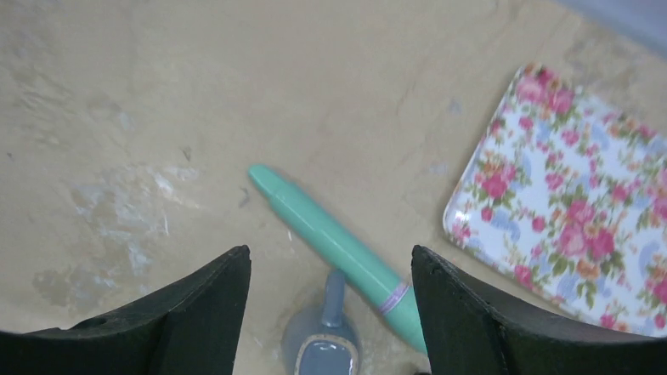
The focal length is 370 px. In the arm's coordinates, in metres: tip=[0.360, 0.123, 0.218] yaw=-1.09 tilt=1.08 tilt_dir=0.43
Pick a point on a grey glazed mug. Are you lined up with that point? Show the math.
Grey glazed mug: at (323, 364)
Where the gripper would land if lowered straight down: (311, 294)
Offset right in the picture ≈ 0.006 m
Offset up in the picture ≈ -0.049 m
Picture right, in the arm's axes = (cos(yaw), sin(yaw)) = (cos(-1.09), sin(-1.09)) = (0.462, -0.887)
Picture up, in the arm's axes = (-sin(yaw), cos(yaw)) = (0.887, 0.462)
Move = offset right · picture right + offset up · picture up = 0.006 · (0.462, -0.887) + (-0.049) · (0.887, 0.462) = (-0.041, -0.028) m
Goal = tip + move = (0.360, 0.123) + (-0.041, -0.028) = (0.319, 0.095) m
Distance to move = √((-0.041)² + (-0.028)²) = 0.050 m
Lined up (within 0.02 m)? 0.050 ≥ 0.02, so no
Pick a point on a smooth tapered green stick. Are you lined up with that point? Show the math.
Smooth tapered green stick: at (331, 242)
Where the gripper would land if lowered straight down: (311, 294)
Offset right in the picture ≈ 0.016 m
Offset up in the picture ≈ 0.042 m
Picture right, in the arm's axes = (cos(yaw), sin(yaw)) = (cos(-1.09), sin(-1.09)) = (0.462, -0.887)
Picture up, in the arm's axes = (-sin(yaw), cos(yaw)) = (0.887, 0.462)
Move = offset right · picture right + offset up · picture up = 0.016 · (0.462, -0.887) + 0.042 · (0.887, 0.462) = (0.045, 0.005) m
Goal = tip + move = (0.360, 0.123) + (0.045, 0.005) = (0.405, 0.128) m
Distance to move = √(0.045² + 0.005²) = 0.045 m
Lined up (within 0.02 m)? 0.045 ≥ 0.02, so no
